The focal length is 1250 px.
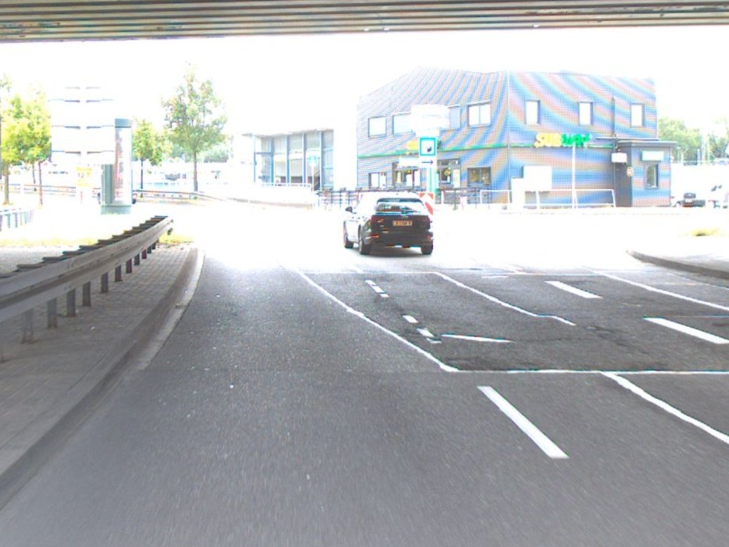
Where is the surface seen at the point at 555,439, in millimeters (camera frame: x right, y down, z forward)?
(1257, 1038, 8356)

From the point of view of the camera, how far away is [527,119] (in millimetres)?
74035

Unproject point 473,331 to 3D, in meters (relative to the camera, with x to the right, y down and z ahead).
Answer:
(1.28, 0.65, 14.87)

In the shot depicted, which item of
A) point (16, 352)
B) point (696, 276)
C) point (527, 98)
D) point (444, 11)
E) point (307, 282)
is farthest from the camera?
point (527, 98)

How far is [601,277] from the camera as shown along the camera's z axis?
23407 millimetres

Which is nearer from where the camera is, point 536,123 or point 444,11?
point 444,11

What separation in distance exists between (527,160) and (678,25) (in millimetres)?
40288

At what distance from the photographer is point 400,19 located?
89.6 ft

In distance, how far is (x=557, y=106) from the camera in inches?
2761

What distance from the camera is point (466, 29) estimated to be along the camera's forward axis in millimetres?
29184

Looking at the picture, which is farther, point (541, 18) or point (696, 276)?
point (541, 18)

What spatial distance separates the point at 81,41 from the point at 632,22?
43.0 feet

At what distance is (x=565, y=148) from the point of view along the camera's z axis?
70.6m

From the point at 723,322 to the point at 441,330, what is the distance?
3.88 metres

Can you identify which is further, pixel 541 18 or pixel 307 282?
pixel 541 18

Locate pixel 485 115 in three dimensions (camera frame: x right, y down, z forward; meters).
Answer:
(6.82, -8.52, 70.68)

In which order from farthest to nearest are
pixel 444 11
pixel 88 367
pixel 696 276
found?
pixel 444 11 → pixel 696 276 → pixel 88 367

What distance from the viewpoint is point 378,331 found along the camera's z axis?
48.4ft

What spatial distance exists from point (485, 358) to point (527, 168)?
2262 inches

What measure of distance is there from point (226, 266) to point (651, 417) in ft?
57.7

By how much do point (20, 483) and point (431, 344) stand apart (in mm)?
7454

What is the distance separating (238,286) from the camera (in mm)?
21038

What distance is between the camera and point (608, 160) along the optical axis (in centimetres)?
7173
